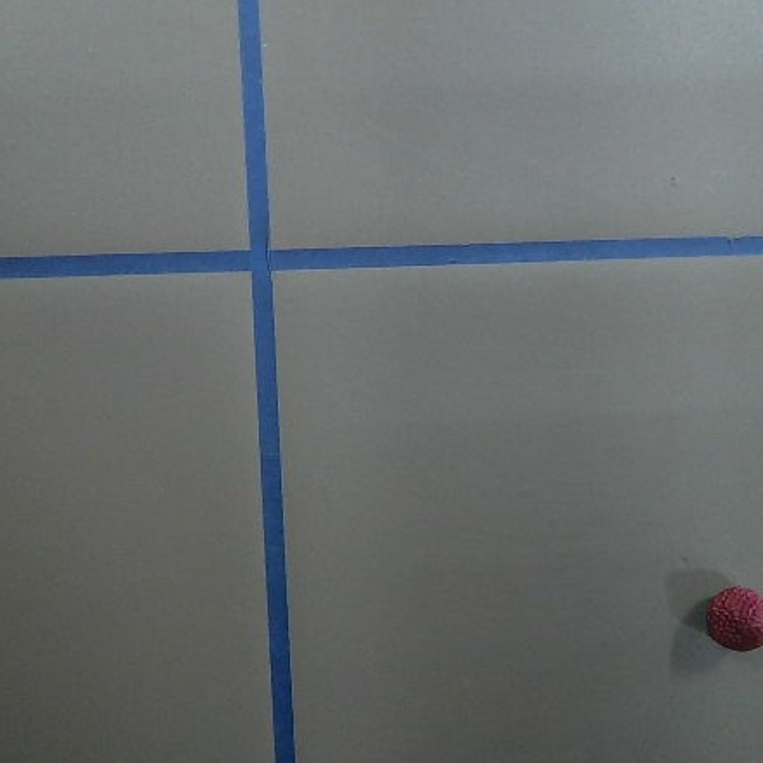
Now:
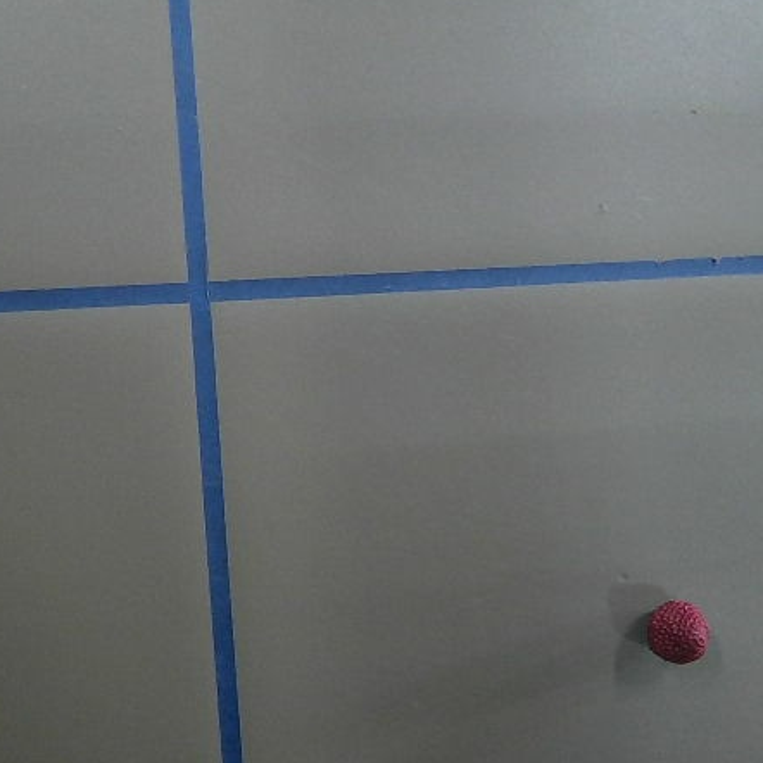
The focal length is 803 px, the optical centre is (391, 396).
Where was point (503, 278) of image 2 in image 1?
[569, 252]
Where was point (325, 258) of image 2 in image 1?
[388, 227]
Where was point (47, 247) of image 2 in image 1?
[109, 212]
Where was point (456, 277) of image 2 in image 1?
[521, 249]
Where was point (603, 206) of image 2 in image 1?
[675, 179]
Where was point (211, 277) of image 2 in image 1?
[273, 245]
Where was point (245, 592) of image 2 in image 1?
[301, 565]
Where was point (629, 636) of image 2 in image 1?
[687, 621]
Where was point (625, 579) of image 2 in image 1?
[686, 563]
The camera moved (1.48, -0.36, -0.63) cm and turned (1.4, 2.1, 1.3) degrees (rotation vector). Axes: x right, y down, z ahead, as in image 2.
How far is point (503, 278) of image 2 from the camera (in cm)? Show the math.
Match in image 1: (569, 252)
Lens distortion: small
With the camera's turn undone = (569, 252) rotated by (-1.4, -2.1, -1.3) degrees = (535, 270)
Shift in x = 535 - 503 = 32 px
Pixels from centre = 535 - 391 = 144 px
Depth = (focal length · move right - pixels from centre · move ahead) / shift = (803 · 1.48 - 144 · (-0.63)) / 32 = (1188.44 - (-90.72)) / 32 = 1279.16 / 32 = 40.0 cm
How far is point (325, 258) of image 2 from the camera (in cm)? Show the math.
Match in image 1: (388, 227)
Lens distortion: small
With the camera's turn undone = (388, 227) rotated by (-1.4, -2.1, -1.3) degrees = (355, 248)
Shift in x = 355 - 325 = 30 px
Pixels from centre = 355 - 391 = -36 px
Depth = (focal length · move right - pixels from centre · move ahead) / shift = (803 · 1.48 - (-36) · (-0.63)) / 30 = (1188.44 - 22.68) / 30 = 1165.76 / 30 = 38.9 cm
